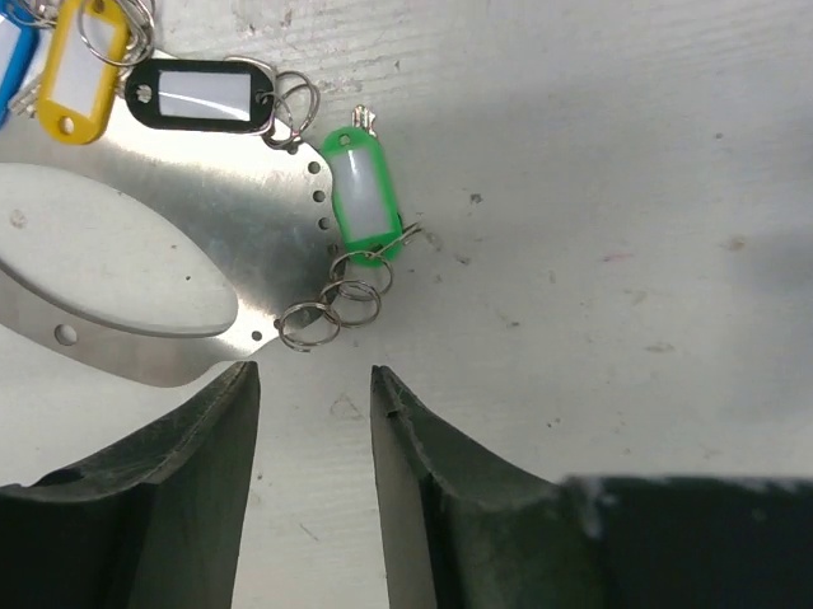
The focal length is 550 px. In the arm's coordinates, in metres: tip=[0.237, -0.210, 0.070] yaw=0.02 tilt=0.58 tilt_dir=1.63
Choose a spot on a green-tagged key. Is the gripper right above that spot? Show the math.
Green-tagged key: at (363, 196)
Spot straight below the gripper: (323, 307)
Gap right in the image: about 0.014 m
Gap up in the image: about 0.041 m
Image right, in the arm's axes = (cos(yaw), sin(yaw)) = (cos(0.02), sin(0.02)) = (1.000, 0.020)
Image up, in the arm's axes = (-sin(yaw), cos(yaw)) = (-0.020, 1.000)
Move = gap right * image right + gap up * image up = 0.014 * (1.000, 0.020) + 0.041 * (-0.020, 1.000) = (0.013, 0.041) m
New position = tip + move = (0.237, -0.210) + (0.013, 0.041) = (0.250, -0.169) m
Length of the move = sqrt(0.013^2 + 0.041^2) = 0.043 m
Lined up (within 0.02 m)? 0.043 >= 0.02, so no
